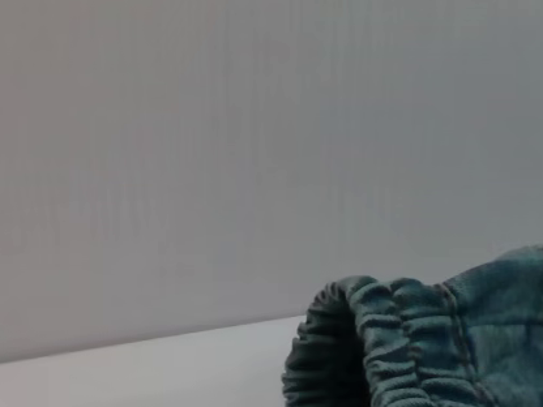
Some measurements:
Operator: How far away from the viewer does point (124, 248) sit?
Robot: 33.5 cm
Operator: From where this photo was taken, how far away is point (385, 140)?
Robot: 35.1 cm
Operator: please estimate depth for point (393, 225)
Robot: 37.2 cm
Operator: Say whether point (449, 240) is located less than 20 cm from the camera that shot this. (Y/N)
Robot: N
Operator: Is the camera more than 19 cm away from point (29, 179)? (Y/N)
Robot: Y
